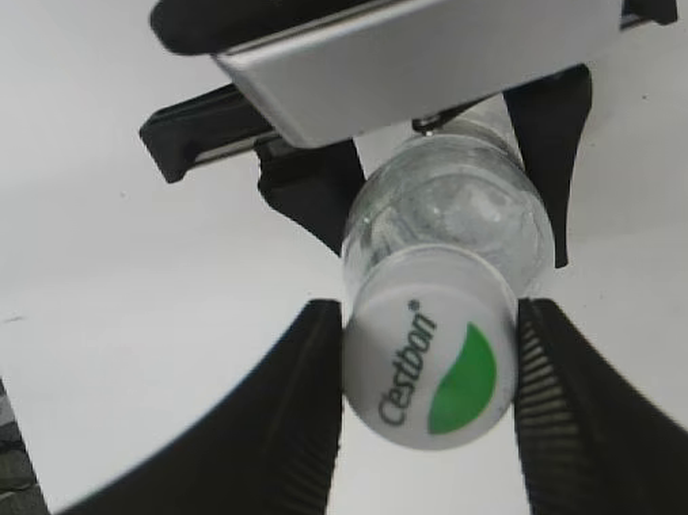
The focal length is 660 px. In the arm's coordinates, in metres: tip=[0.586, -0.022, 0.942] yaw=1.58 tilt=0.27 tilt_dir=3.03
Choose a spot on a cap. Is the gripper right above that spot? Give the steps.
Cap: pixel (428, 367)
Where the gripper would land: (431, 349)
Error right in the image ≈ 0.000 m
Error up in the image ≈ -0.002 m
Image right, in the arm's axes = (cos(yaw), sin(yaw)) = (cos(1.58), sin(1.58)) = (-0.009, 1.000)
Image up, in the arm's axes = (-sin(yaw), cos(yaw)) = (-1.000, -0.009)
Move = error right × image right + error up × image up = 0.000 × (-0.009, 1.000) + (-0.002) × (-1.000, -0.009) = (0.002, 0.000) m
Target = tip + move = (0.586, -0.022) + (0.002, 0.000) = (0.588, -0.022) m
Length of the move = √(0.002² + 0.000²) = 0.002 m
Lined up (within 0.02 m)? 0.002 < 0.02, so yes
